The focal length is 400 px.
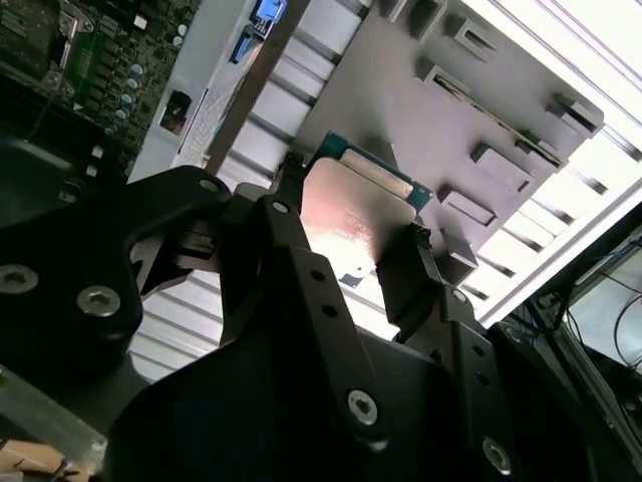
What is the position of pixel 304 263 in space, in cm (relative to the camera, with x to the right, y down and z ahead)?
(-0.3, 0.5, 8.8)

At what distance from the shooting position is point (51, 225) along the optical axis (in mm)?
73

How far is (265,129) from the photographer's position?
1.172 ft

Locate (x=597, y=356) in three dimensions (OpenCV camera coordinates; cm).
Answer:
(111.2, 47.0, 157.2)

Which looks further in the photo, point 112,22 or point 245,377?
point 112,22

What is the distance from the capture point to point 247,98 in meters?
0.326

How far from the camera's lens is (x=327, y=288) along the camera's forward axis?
0.274 ft

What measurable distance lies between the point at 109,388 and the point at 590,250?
4.744 feet

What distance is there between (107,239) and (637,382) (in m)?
2.164

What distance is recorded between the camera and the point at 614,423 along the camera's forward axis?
3.518 ft

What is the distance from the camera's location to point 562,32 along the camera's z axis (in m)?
0.306

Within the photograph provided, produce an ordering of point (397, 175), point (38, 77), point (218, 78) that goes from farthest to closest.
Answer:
point (38, 77)
point (218, 78)
point (397, 175)

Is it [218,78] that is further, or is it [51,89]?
[51,89]

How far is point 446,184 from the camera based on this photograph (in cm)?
37.2

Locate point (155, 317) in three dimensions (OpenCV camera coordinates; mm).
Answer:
(-200, 96, 485)

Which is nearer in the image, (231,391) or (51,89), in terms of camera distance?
(231,391)

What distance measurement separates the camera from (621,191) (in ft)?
1.241

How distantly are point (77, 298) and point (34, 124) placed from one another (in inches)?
14.11

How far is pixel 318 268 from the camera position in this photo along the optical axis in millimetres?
88

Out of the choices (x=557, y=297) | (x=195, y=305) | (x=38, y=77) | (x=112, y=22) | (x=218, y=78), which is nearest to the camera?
(x=218, y=78)

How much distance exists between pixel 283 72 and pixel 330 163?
0.230m

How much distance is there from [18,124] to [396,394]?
39.9 cm

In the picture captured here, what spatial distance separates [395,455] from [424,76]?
0.297 metres
